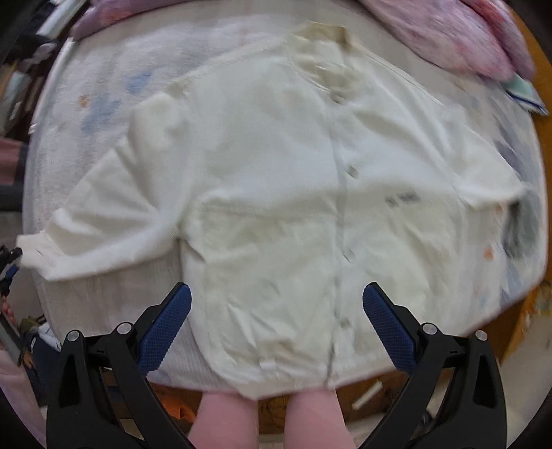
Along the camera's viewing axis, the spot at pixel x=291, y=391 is 31 centimetres out.
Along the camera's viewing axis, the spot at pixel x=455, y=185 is 30 centimetres out.
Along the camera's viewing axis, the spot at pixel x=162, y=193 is 27 centimetres out.
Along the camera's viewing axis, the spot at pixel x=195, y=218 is 28 centimetres out.
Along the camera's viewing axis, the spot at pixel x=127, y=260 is 26 centimetres out.
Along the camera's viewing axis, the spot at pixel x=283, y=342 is 28 centimetres out.
